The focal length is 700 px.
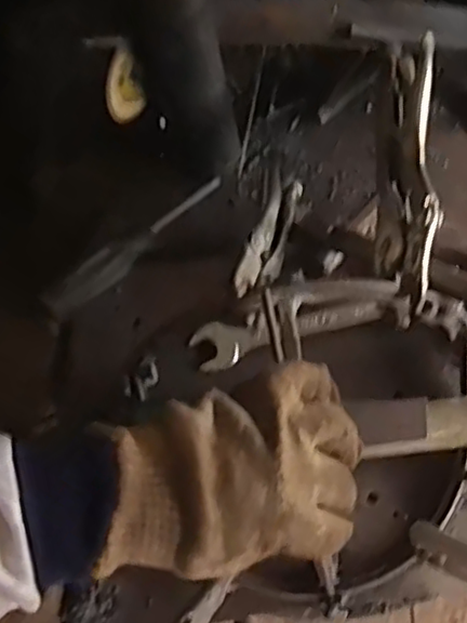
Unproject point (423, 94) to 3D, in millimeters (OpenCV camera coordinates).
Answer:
(135, -152, 490)

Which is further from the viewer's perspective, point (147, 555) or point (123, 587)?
point (123, 587)

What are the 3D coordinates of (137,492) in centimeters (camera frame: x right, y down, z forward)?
(-4.5, 8.7, 33.9)

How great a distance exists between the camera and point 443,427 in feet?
1.540

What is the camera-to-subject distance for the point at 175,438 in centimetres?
35.7

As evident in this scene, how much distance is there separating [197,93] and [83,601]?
0.377 metres

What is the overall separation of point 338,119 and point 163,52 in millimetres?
198

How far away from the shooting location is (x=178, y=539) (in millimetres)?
345

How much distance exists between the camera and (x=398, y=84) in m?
0.524

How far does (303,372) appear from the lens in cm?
39.8

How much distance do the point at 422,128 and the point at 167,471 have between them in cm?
29.8

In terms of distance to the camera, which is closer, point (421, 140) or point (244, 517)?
point (244, 517)

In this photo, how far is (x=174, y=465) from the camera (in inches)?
13.84

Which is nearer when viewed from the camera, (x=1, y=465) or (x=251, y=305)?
(x=1, y=465)

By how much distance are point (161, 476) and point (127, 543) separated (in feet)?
0.115

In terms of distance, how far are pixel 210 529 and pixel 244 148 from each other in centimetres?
39.9

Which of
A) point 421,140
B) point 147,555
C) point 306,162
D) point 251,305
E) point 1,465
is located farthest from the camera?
point 306,162

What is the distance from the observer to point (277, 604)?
472 millimetres

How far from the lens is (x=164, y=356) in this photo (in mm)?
550

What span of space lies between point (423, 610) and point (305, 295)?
98.2 centimetres

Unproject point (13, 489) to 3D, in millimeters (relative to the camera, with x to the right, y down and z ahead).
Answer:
(-94, 78, 315)

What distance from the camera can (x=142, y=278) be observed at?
592mm

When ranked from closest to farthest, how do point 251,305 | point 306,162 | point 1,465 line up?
point 1,465, point 251,305, point 306,162
